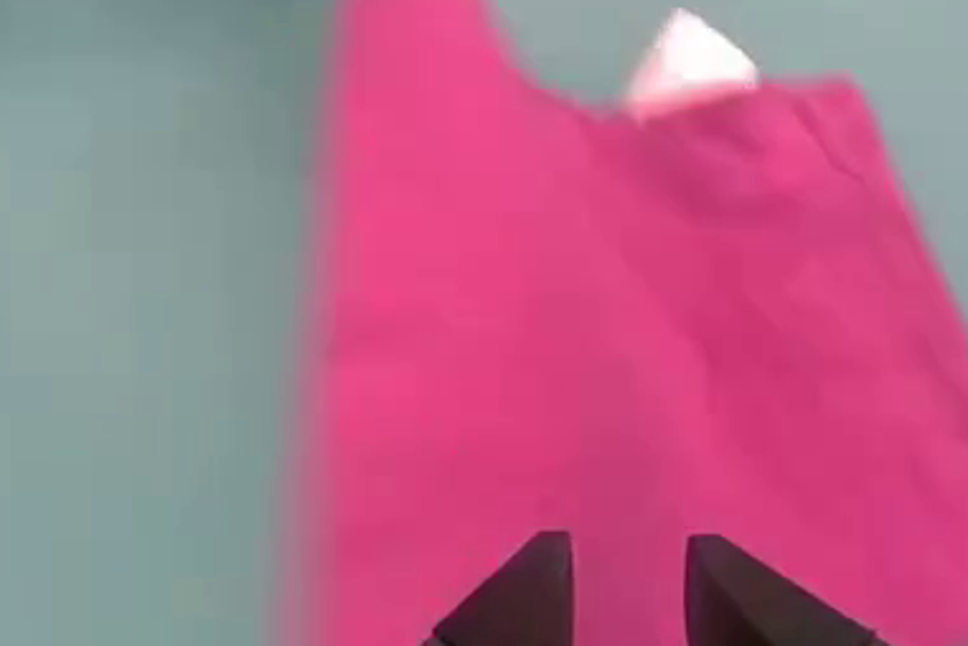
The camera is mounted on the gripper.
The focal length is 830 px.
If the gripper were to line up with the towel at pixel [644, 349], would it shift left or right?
Right
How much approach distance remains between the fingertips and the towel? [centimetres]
About 17.3 cm
